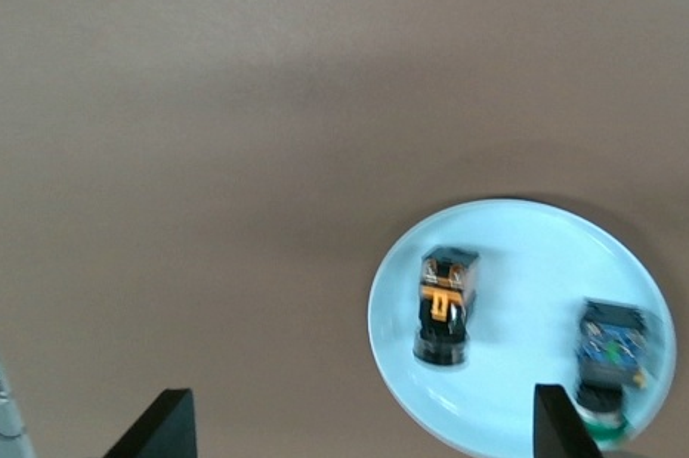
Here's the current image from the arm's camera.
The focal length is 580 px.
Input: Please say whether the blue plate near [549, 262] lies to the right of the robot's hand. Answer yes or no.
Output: yes
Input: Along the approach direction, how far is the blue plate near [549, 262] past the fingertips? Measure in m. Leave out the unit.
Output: 0.183
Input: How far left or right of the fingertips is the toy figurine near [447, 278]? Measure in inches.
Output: right: 1.4
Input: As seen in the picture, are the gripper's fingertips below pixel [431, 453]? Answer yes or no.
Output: no
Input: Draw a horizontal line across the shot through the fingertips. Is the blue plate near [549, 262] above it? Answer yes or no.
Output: yes
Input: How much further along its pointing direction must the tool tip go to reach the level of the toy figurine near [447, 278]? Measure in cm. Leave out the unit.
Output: 16.4
